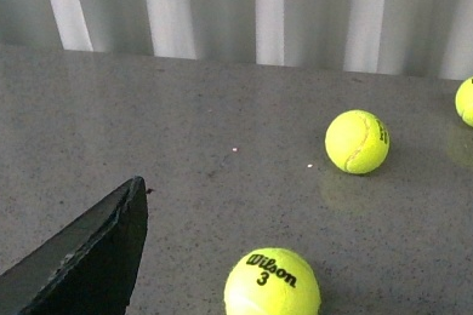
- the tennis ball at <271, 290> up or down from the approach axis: Down.
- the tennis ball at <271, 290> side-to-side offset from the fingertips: 1 in left.
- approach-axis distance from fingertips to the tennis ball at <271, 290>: 6 in.
